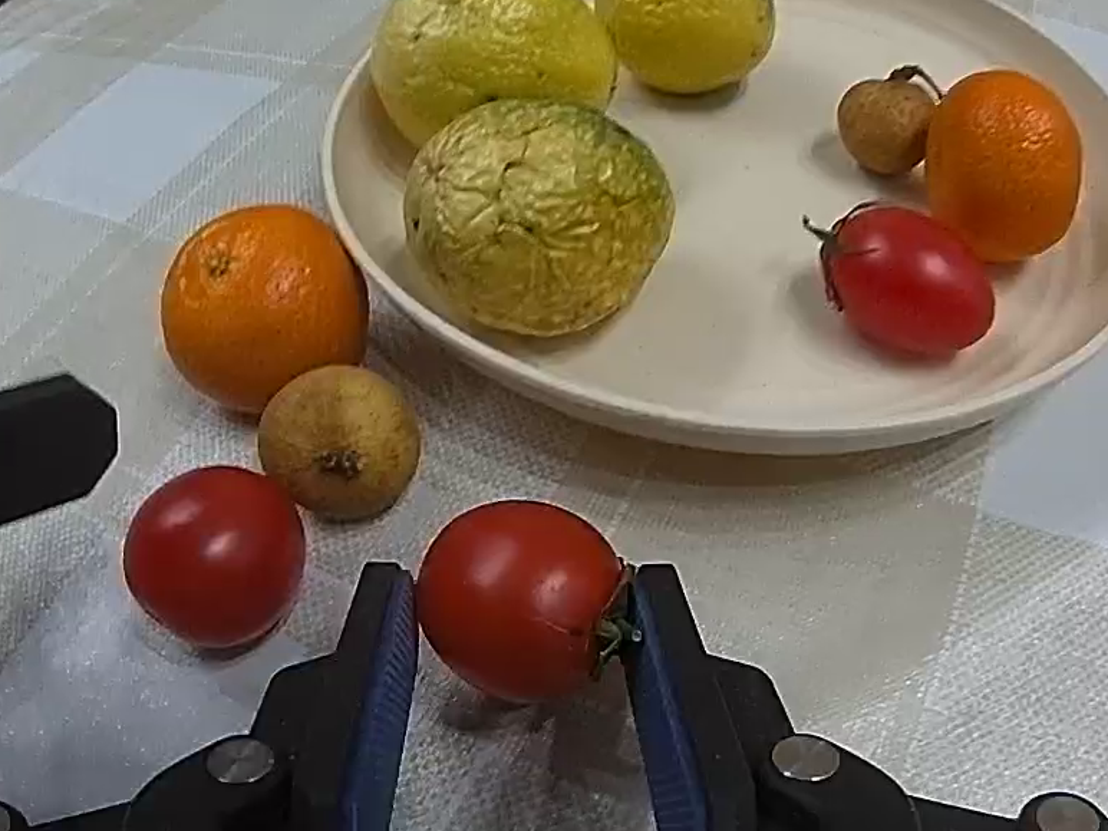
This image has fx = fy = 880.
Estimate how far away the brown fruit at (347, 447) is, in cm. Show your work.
True size ≈ 2.9 cm
Opposite edges: (286, 386), (399, 499)
Apparent size = sqrt((399 - 286)^2 + (499 - 386)^2) = 160 px
Depth = focal length * true size / apparent size = 880 * 2.9 / 160 = 15.9 cm
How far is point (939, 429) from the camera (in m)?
0.136
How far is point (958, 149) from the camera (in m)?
0.170
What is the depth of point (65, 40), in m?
0.347
